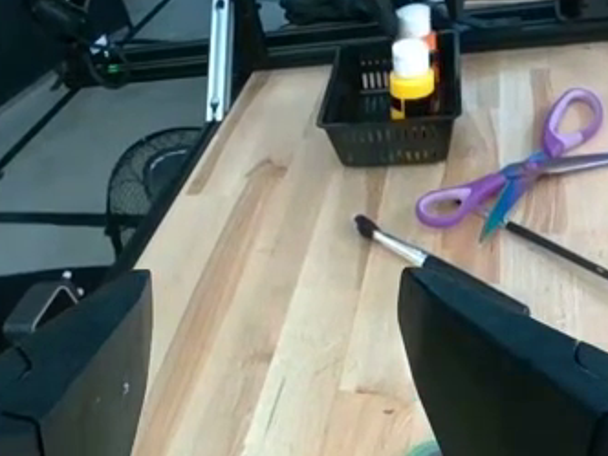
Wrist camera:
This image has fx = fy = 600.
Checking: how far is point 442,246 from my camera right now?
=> Around 431 mm.
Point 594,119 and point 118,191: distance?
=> That's roughly 1076 mm.
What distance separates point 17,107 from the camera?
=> That's 2831 mm.
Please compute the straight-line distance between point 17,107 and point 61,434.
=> 3169 mm
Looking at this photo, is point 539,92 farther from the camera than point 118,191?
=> No
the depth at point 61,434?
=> 65 mm, roughly.
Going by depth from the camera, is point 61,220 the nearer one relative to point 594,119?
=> No
